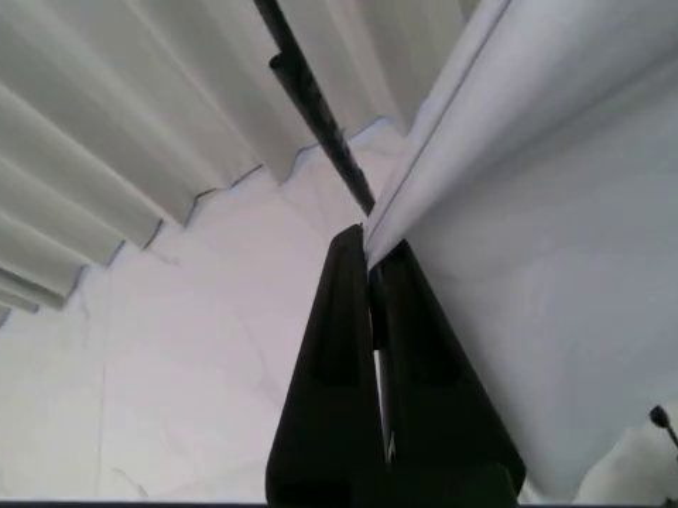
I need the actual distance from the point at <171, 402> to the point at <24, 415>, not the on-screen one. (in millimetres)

Approx. 571 millimetres

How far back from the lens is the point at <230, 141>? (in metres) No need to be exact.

Approx. 1.36 metres

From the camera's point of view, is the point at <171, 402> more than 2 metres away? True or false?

False

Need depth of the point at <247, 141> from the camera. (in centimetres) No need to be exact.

Approx. 130 centimetres

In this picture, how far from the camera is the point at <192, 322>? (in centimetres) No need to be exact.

Approx. 134 centimetres

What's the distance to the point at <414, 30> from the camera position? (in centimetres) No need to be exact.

Approx. 121 centimetres

